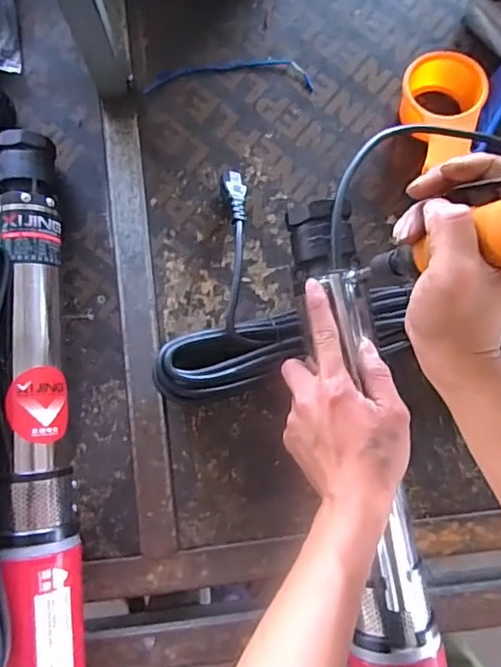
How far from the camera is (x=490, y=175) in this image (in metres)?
0.32

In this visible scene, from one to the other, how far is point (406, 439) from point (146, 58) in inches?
18.24

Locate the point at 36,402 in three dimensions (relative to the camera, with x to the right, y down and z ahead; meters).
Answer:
(-0.181, 0.058, 0.461)

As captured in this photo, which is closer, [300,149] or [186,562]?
[186,562]

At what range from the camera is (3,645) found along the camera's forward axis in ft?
1.32

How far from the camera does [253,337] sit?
49.4 cm

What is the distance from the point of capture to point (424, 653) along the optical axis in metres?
0.44

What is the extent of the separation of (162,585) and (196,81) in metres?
0.50

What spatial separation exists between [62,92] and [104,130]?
64 millimetres

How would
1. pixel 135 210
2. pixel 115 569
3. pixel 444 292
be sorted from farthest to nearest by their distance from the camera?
1. pixel 135 210
2. pixel 115 569
3. pixel 444 292

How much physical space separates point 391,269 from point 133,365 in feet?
0.87

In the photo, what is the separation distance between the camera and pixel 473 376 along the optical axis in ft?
1.09

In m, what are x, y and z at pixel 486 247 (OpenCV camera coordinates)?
(0.127, -0.046, 0.301)

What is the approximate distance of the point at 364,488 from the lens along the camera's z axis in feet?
1.27

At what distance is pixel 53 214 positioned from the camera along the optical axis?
514mm

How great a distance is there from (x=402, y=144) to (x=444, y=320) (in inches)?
12.51

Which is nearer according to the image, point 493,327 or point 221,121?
point 493,327

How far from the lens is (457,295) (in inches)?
11.90

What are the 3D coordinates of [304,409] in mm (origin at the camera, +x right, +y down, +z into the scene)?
(42, 59, 431)

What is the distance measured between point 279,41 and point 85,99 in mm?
216

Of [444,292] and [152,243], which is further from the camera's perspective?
[152,243]

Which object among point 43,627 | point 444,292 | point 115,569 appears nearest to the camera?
point 444,292

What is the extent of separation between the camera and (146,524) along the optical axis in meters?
0.51
